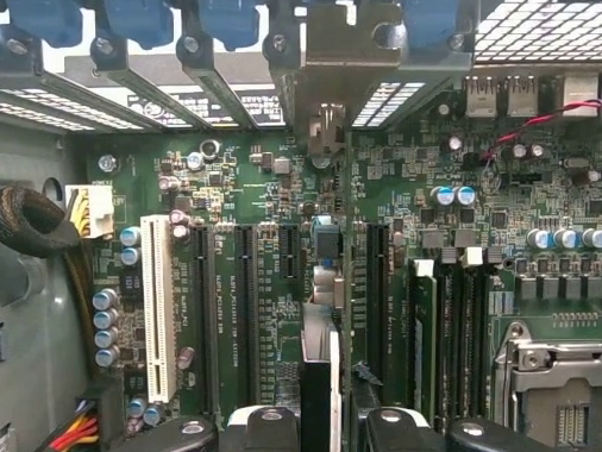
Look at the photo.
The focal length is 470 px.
**How much distance separates the camera from the green motherboard @ column 243, row 263?**
219 mm

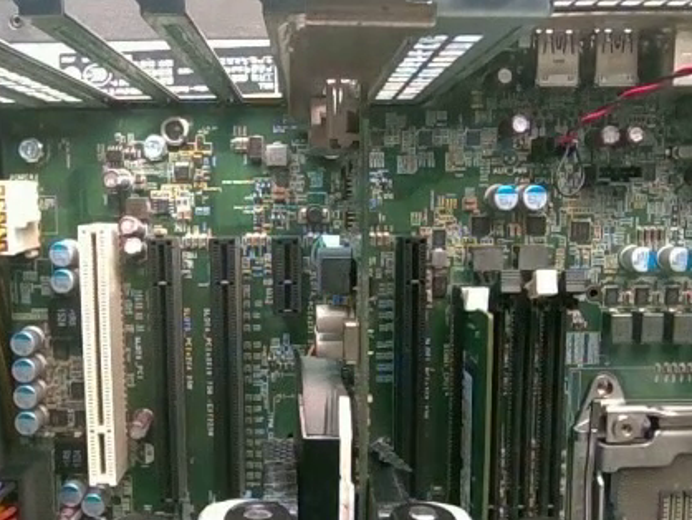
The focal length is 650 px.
**How much distance separates the camera from the motherboard @ column 252, row 186?**
216 mm

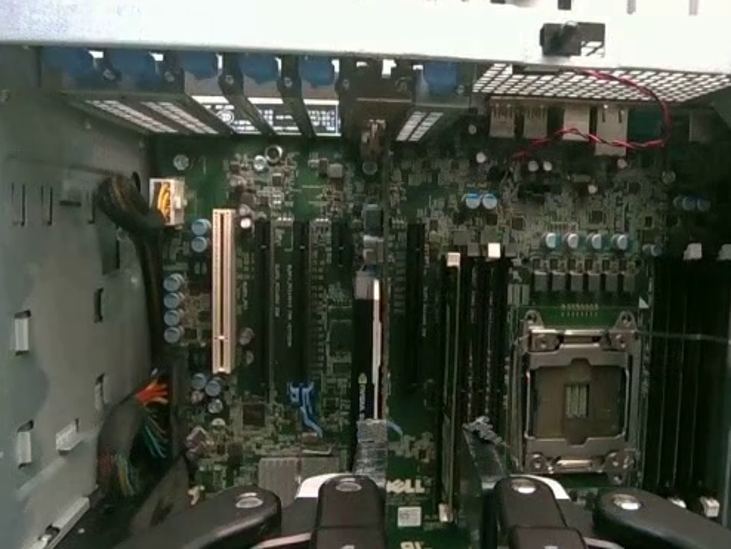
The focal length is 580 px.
**How much distance separates the camera from the gpu @ column 366, row 372?**
250 mm

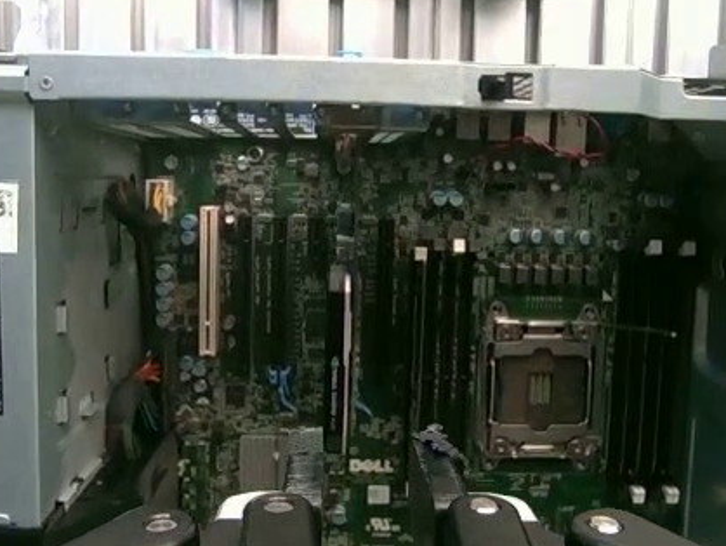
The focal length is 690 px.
**How much distance separates the camera from pixel column 495, row 522?**
106 mm

